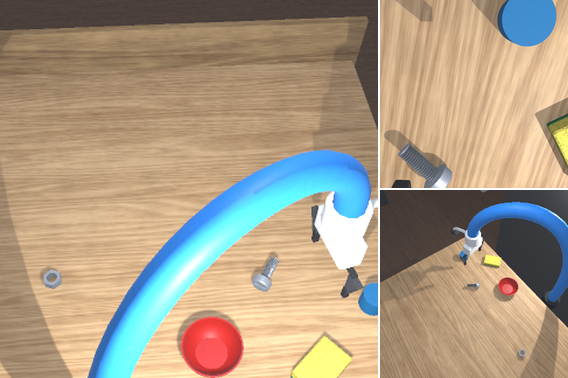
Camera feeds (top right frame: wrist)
The distance from the camera to the cylinder at (x=527, y=21) is 209mm.
The camera sees the spot at pixel (x=433, y=184) at a depth of 272mm.
Between the spot at pixel (x=422, y=95) and the cylinder at (x=527, y=21), the distance is 149mm.
The bolt at (x=426, y=168) and the spot at pixel (x=491, y=85) sit about 132mm from each other.
